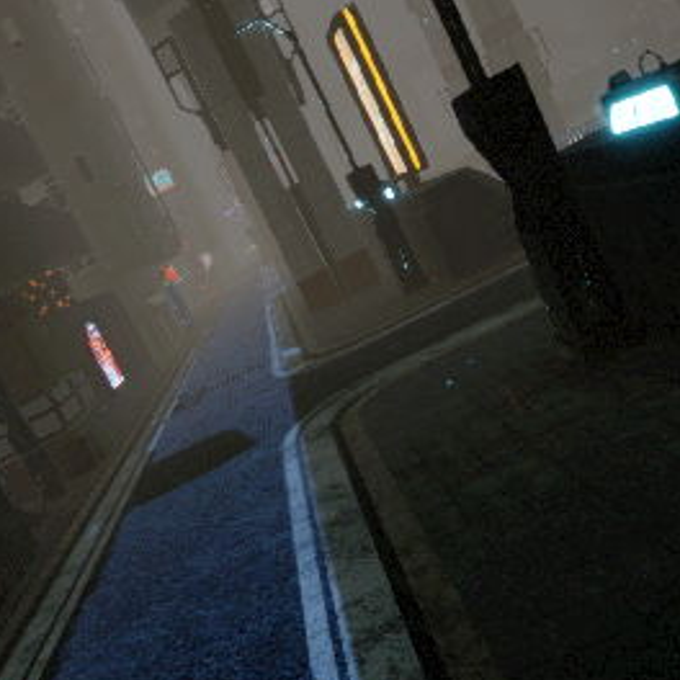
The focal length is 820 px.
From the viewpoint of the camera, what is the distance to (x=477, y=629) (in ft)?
17.1

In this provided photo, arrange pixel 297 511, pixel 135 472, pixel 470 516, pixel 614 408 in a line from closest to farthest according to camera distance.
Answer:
1. pixel 470 516
2. pixel 614 408
3. pixel 297 511
4. pixel 135 472

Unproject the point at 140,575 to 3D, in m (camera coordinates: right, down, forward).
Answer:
(-2.26, 2.70, 8.97)

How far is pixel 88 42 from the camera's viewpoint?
78.5 m

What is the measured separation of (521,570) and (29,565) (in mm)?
8167

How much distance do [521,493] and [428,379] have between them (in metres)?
4.78

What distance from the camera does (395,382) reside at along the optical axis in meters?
12.4

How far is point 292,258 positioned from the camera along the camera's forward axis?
2422 centimetres

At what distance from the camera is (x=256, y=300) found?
4296 centimetres

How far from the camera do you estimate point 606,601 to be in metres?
5.05

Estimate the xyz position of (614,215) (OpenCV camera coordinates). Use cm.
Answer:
(246, -111, 875)

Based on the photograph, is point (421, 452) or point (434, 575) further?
point (421, 452)

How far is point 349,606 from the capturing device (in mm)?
6222

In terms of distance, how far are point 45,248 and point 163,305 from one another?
20.8 m

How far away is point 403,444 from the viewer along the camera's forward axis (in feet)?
31.0

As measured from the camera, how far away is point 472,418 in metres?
9.28

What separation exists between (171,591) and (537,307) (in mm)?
7043

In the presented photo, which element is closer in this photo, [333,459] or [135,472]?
[333,459]

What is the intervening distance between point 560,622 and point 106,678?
386cm

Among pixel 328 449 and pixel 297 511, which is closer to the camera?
pixel 297 511

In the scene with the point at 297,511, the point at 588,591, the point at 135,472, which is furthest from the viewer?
the point at 135,472

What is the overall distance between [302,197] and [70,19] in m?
65.0

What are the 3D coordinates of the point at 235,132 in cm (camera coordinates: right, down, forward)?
(-304, -571, 2370)
